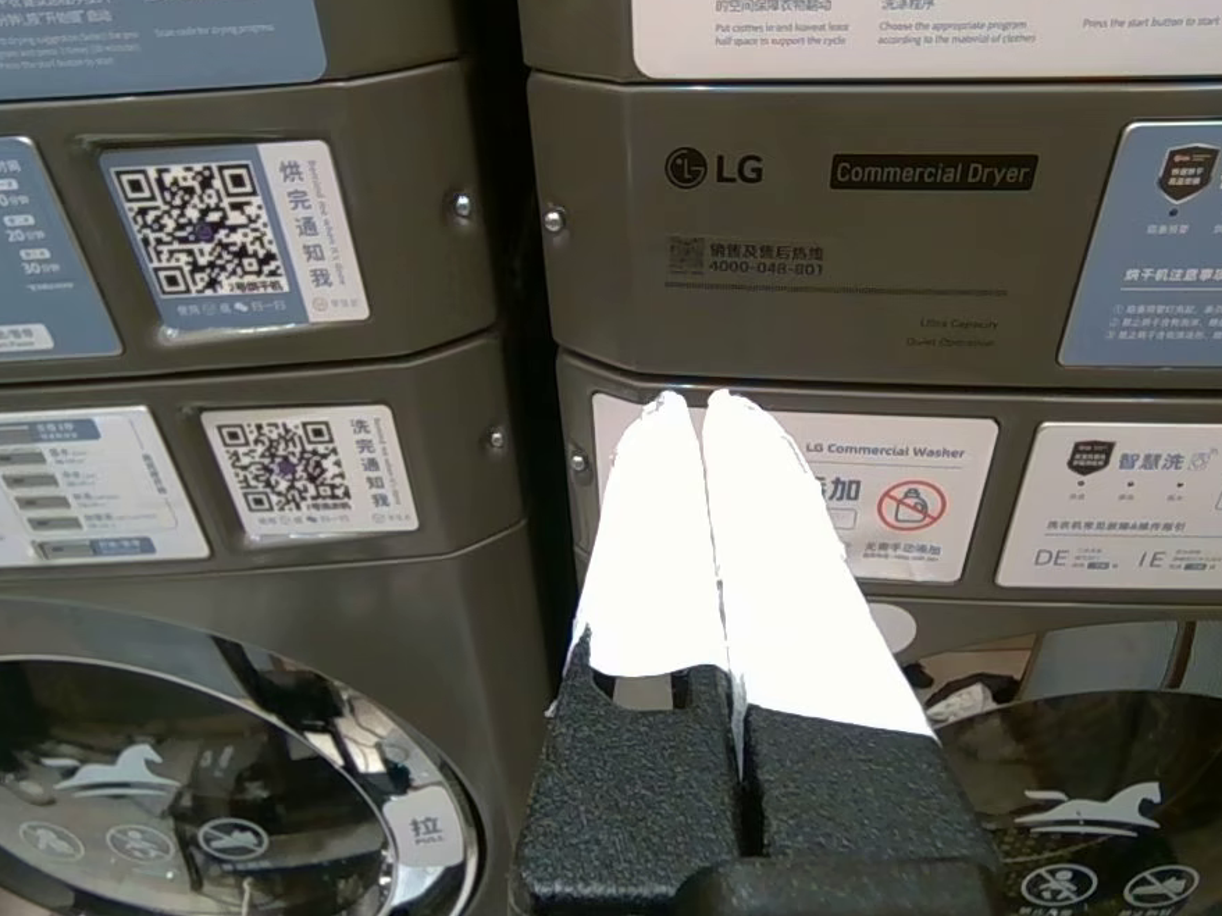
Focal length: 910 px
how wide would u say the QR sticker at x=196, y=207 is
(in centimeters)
6.4 cm
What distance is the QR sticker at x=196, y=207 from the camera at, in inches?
15.8 in
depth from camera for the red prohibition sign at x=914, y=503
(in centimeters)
46.4 cm
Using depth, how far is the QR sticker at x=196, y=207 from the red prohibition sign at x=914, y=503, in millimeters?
370 mm
